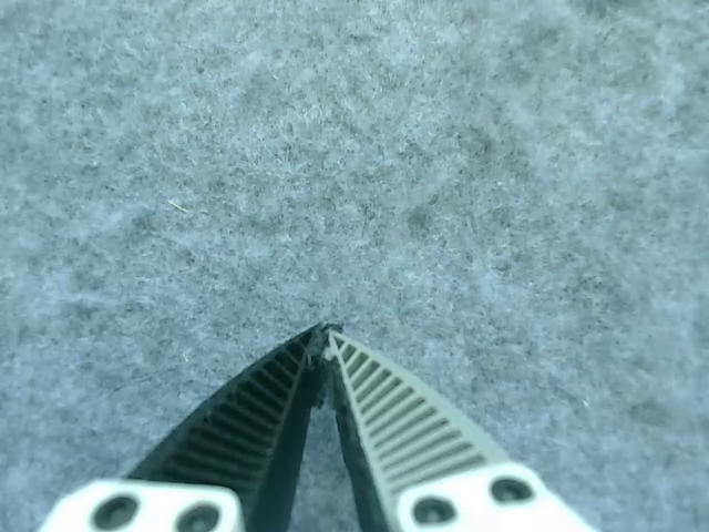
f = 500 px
distance camera point <699, 73>
Use mm. Roughly is fine. -> about 138 mm
Which sits in front relative to the camera, point <482, 463> or point <609, 330>? -> point <482, 463>
Camera distance of point <685, 232> in mm? Roughly is fine. -> about 134 mm
Compute the depth of point <254, 246> in camera coordinates. Use mm. Roughly is fine. -> about 139 mm
What is the depth value of point <315, 28> in mm? Roughly is fine. -> about 143 mm
Find the distance between point <389, 145> and the camera. Use mm. Roughly is fine. -> about 139 mm
